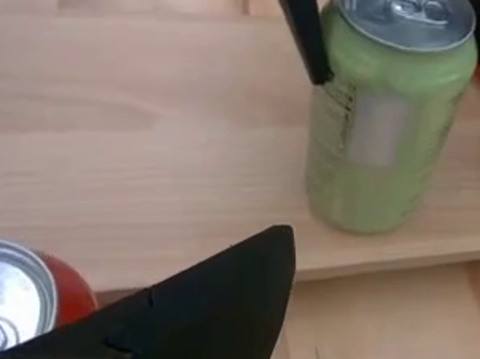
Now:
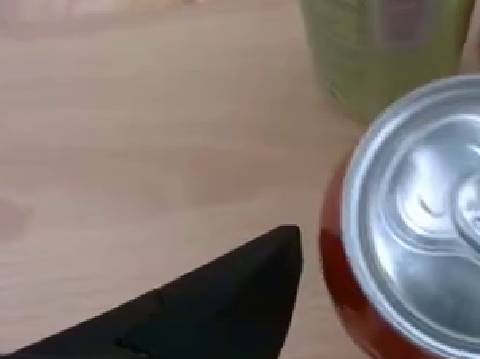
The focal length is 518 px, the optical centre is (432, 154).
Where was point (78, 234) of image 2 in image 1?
[188, 135]
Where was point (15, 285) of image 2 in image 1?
[141, 160]
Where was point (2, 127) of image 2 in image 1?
[133, 69]
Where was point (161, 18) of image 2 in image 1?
[248, 22]
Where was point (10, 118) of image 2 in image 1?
[139, 64]
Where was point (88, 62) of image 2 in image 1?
[196, 40]
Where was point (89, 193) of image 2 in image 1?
[197, 113]
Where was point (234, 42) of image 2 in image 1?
hidden
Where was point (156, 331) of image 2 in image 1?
on the gripper
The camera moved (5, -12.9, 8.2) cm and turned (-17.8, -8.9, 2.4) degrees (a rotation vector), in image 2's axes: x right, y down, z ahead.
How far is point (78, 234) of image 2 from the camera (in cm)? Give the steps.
Same point in image 1: (188, 135)
Lens distortion: small
Corrected for the turn = (188, 135) rotated by (17.8, 8.9, -2.4) degrees = (266, -19)
Parallax in y = -19 - 234 = -253 px
Pixels from centre = -19 - 154 = -173 px
Depth = (focal length × move down - pixels from centre × move ahead) / parallax = (518 × (-12.9) - (-173) × 8.2) / (-253) = (-6682.2 - (-1418.6)) / (-253) = -5263.6 / (-253) = 20.8 cm
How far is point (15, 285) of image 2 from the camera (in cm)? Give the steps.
Same point in image 1: (141, 160)
Lens distortion: too large to triangulate
Depth ≈ 20.0 cm
